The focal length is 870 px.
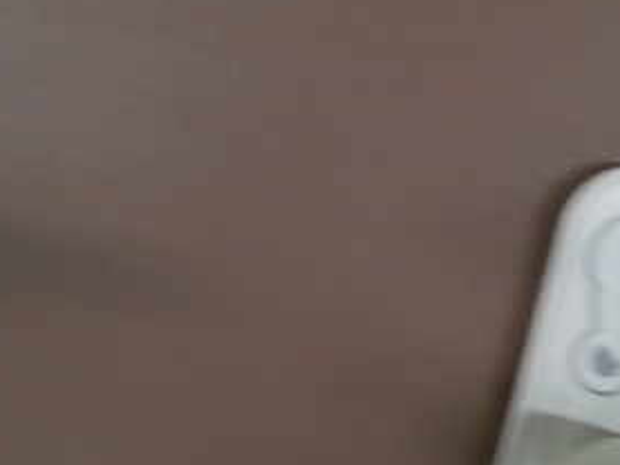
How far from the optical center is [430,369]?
1.263 ft

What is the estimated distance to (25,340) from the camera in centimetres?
38.6

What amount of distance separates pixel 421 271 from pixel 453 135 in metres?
0.061

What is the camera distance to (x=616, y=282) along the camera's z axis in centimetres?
37.6

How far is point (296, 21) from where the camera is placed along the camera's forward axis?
1.217 ft

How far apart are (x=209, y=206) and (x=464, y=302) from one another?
119 mm

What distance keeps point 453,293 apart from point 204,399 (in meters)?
0.119

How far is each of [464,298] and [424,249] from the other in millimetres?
28

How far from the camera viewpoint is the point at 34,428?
1.280 feet

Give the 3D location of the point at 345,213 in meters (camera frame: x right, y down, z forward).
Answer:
(0.016, -0.008, 0.379)

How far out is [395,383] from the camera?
1.266ft

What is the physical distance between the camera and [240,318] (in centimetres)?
38.4

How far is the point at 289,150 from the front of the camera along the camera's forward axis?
0.376 meters

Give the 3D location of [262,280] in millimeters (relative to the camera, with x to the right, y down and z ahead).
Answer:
(-20, 21, 382)

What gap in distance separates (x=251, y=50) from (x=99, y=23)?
6.5cm

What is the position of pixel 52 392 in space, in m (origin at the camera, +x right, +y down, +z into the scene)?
(-0.111, 0.070, 0.388)

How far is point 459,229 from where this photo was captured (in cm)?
37.8

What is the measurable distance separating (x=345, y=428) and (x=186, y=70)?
0.562 feet
